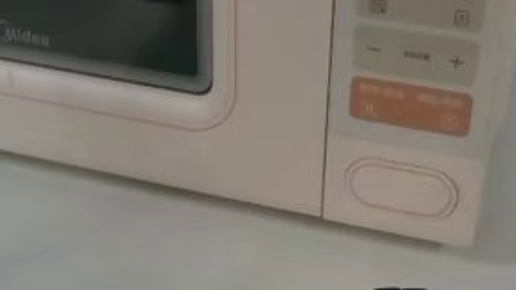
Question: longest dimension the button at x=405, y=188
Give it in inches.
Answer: Around 2.2 in, longest side.

